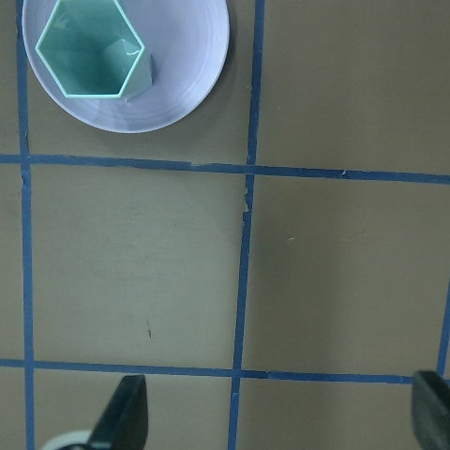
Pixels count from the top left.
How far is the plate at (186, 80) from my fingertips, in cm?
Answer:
approximately 36.5 centimetres
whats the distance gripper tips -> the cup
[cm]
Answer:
approximately 38.2 centimetres
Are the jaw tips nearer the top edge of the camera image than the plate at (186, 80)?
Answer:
no
